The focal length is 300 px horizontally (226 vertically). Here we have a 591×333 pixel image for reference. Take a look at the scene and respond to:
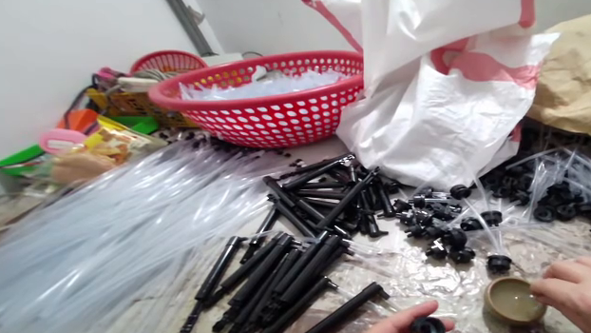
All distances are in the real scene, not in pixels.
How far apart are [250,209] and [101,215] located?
189mm

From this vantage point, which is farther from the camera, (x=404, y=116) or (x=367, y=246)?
(x=404, y=116)

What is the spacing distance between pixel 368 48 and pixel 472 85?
19.0cm

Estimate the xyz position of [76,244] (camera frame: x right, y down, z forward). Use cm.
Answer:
(-26.4, 13.7, 48.2)

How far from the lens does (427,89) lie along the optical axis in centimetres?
42.2

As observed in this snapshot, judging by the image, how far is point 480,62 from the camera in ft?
1.456

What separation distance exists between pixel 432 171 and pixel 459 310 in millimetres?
248

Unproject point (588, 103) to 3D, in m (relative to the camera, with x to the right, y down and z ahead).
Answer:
(0.439, -0.138, 0.370)

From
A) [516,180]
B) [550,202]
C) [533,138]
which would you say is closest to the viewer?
[550,202]

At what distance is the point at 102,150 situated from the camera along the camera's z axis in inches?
26.37

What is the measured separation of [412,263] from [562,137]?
416 mm

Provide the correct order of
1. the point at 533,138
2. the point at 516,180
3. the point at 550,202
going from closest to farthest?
the point at 550,202 < the point at 516,180 < the point at 533,138

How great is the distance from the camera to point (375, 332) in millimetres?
226

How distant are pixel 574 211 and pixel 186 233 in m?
0.536

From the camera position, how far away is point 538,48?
1.321 ft

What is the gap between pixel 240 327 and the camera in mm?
323

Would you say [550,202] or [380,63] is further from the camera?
[380,63]

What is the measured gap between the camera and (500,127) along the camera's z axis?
387 millimetres

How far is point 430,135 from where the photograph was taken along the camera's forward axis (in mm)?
413

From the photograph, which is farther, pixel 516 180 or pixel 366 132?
pixel 366 132

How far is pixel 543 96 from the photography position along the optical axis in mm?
446

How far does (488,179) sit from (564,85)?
0.256 meters

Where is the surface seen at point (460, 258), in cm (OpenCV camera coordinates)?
(18.5, 13.9, 30.2)
